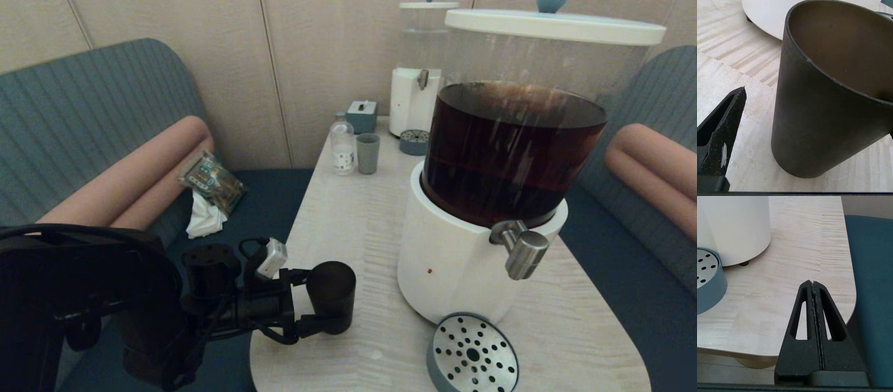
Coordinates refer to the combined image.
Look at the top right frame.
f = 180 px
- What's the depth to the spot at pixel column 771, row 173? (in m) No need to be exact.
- 0.15 metres
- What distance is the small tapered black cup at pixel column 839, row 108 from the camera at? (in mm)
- 76 millimetres
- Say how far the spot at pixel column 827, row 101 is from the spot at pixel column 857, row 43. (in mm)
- 104 millimetres
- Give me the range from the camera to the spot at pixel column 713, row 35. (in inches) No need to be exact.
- 10 inches
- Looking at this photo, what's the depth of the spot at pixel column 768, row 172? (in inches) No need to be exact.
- 6 inches
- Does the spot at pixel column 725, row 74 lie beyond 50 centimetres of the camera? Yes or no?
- no
